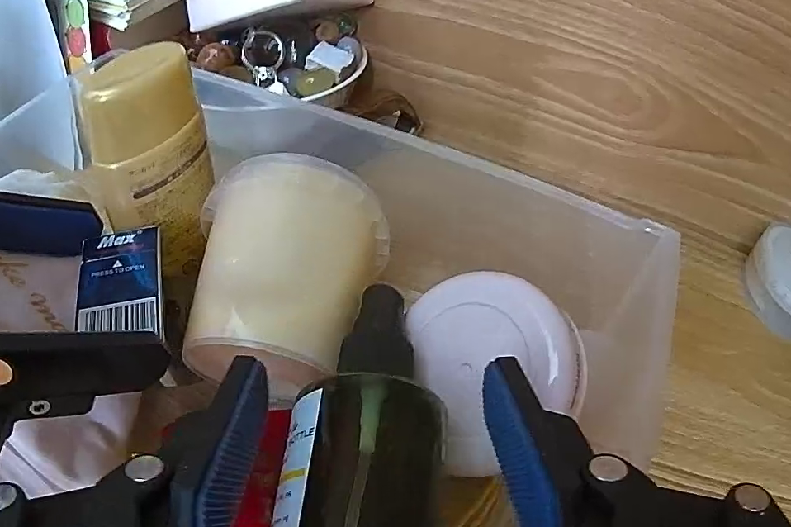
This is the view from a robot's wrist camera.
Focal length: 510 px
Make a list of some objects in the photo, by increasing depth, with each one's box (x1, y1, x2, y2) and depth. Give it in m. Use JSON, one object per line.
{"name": "cream cylindrical container", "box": [74, 42, 214, 278], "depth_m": 0.140}
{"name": "white round lid container", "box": [407, 272, 586, 477], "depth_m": 0.144}
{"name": "cream cylindrical container", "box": [183, 154, 389, 401], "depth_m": 0.153}

